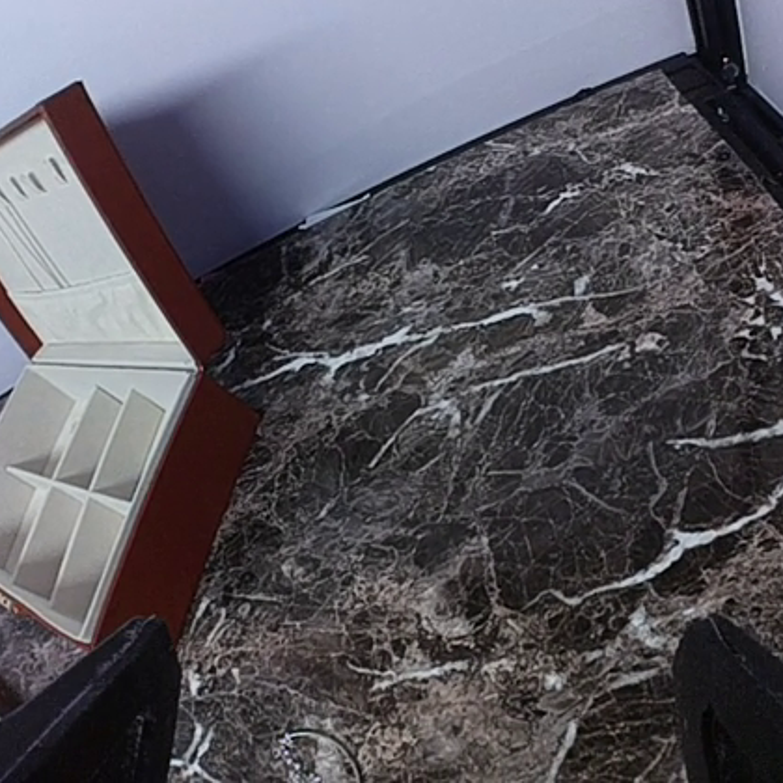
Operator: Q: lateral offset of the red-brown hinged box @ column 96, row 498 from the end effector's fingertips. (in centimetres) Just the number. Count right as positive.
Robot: -21.2
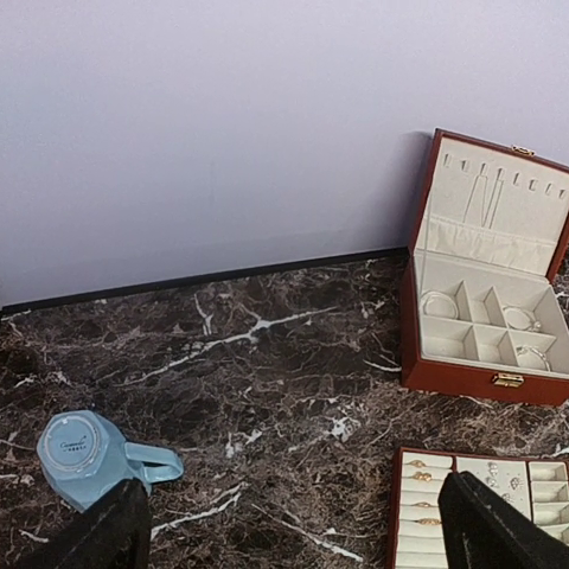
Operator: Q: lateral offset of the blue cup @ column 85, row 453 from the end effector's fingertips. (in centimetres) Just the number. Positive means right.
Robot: -15.2
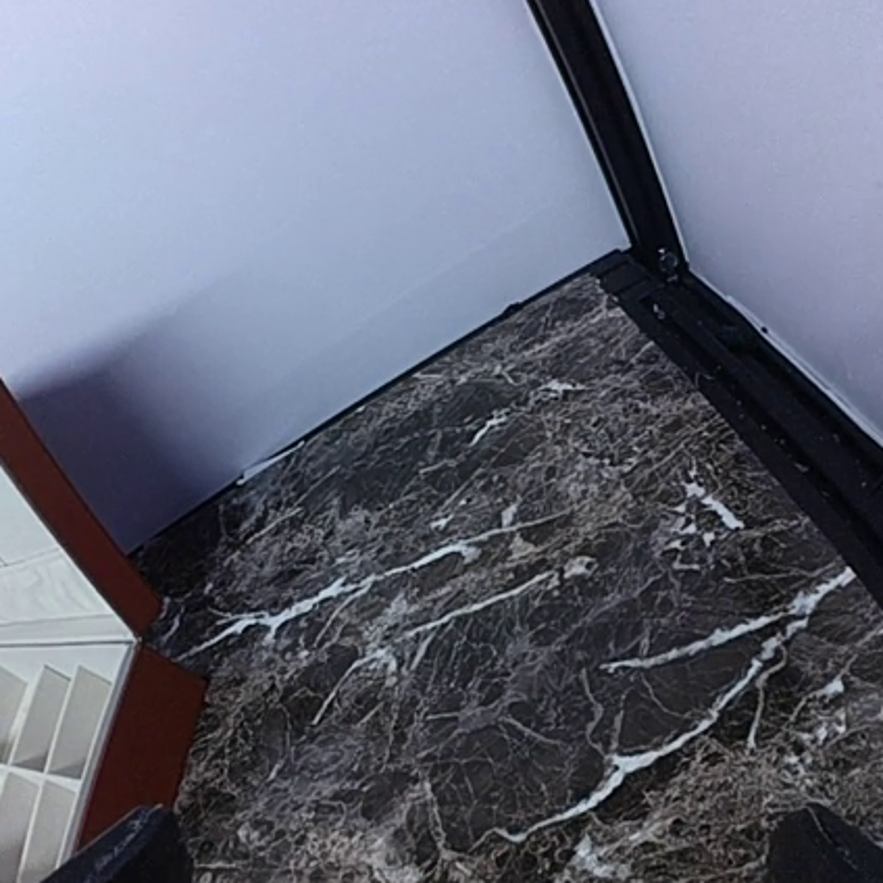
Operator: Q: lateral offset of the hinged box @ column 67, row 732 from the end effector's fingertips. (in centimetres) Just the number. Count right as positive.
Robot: -26.5
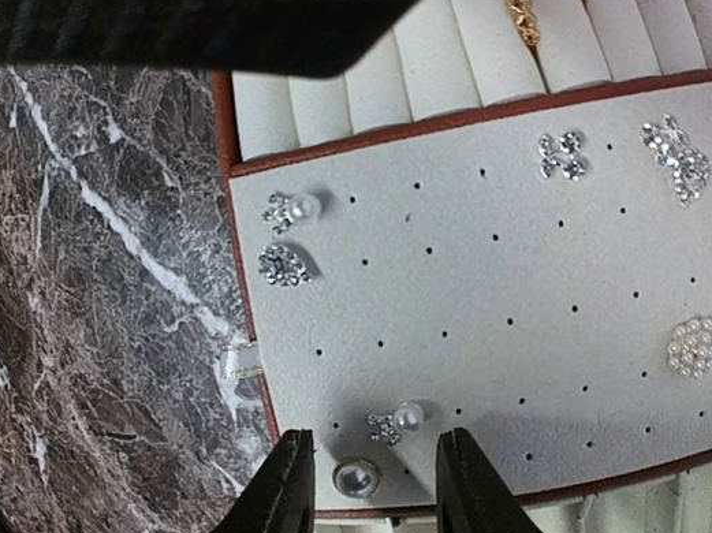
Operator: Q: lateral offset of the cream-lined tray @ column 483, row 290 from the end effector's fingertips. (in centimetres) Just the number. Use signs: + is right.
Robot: 2.3
